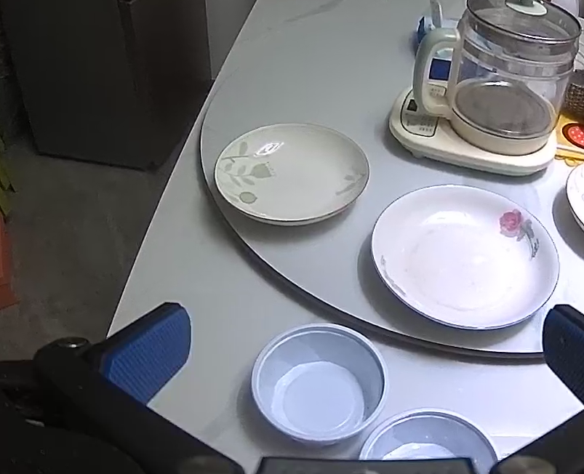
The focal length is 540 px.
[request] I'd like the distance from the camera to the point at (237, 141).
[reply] 0.7 m
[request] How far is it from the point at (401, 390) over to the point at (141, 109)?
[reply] 1.5 m
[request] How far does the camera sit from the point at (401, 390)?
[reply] 0.5 m
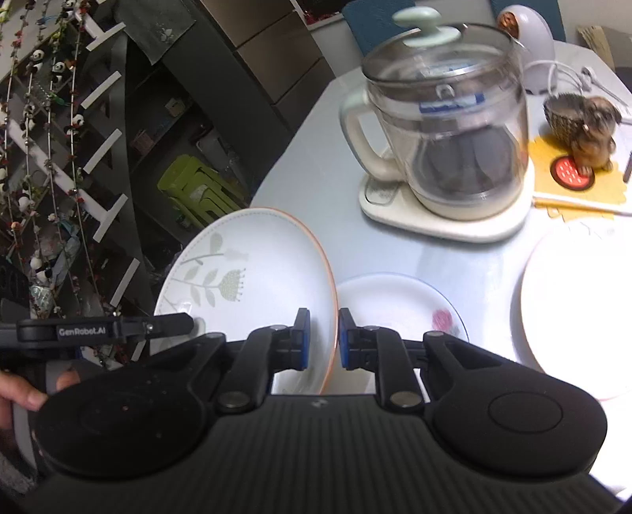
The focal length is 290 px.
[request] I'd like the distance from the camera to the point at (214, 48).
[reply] 1.1 m
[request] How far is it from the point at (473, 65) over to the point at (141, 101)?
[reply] 2.3 m
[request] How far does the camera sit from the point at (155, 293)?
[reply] 1.9 m
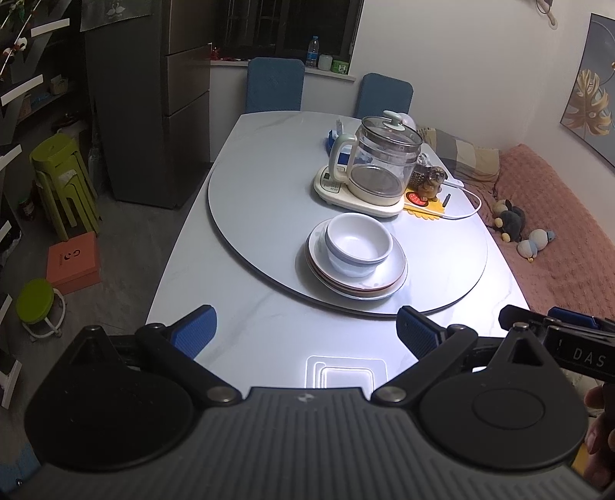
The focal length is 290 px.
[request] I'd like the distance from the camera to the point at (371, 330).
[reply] 0.5 m
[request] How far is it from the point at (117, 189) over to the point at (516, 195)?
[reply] 2.8 m
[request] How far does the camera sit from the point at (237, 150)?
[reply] 0.9 m
